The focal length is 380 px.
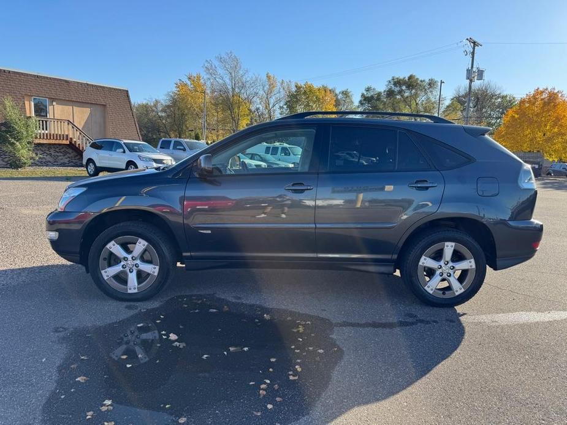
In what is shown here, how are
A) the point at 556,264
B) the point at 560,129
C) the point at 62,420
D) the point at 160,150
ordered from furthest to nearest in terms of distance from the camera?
the point at 560,129 > the point at 160,150 > the point at 556,264 > the point at 62,420

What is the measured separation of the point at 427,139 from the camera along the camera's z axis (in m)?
3.89

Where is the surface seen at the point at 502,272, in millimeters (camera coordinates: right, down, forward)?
(2981, 812, 5215)

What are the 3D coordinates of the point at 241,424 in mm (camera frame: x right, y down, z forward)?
(-250, 1257, 2271)

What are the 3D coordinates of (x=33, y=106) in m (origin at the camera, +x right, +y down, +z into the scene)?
(-14.92, -6.31, 22.91)

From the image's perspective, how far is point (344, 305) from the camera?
3.99 metres

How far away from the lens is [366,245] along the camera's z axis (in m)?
3.84

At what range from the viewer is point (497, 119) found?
49.8 metres

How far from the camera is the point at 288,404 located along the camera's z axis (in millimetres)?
2453

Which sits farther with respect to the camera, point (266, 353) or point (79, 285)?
point (79, 285)

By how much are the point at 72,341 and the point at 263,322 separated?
1600 millimetres

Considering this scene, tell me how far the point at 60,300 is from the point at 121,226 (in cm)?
101

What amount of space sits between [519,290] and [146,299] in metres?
4.24

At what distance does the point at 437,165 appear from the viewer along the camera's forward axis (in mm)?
3818

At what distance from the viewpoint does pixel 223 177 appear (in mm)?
3838

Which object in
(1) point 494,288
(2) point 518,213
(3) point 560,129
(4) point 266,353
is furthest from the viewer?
(3) point 560,129

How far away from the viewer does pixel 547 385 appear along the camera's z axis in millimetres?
2723

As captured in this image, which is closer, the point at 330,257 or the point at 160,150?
the point at 330,257

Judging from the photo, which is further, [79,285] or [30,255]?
[30,255]

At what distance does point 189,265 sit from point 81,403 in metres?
1.73

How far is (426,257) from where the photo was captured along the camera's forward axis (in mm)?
3879

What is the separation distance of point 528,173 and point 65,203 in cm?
470

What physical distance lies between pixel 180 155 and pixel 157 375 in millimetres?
17416
